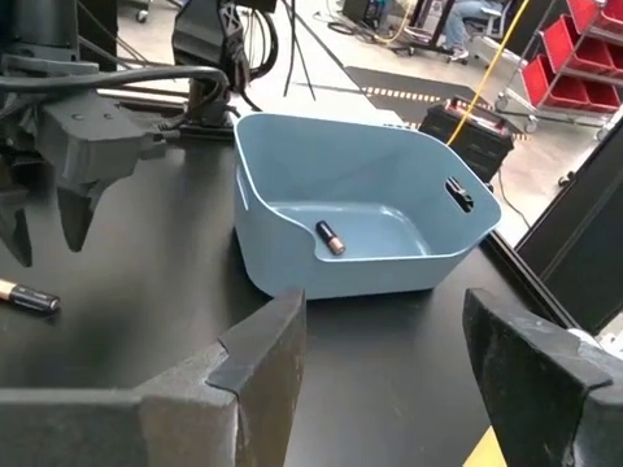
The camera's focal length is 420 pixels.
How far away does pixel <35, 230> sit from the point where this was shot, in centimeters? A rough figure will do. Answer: 42 centimeters
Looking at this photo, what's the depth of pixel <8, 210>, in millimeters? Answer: 293 millimeters
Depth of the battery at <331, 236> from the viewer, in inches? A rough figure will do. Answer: 20 inches
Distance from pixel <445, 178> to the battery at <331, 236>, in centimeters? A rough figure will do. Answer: 16 centimeters
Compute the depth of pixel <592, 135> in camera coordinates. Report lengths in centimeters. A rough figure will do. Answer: 408 centimeters
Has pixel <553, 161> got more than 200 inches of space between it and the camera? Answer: no
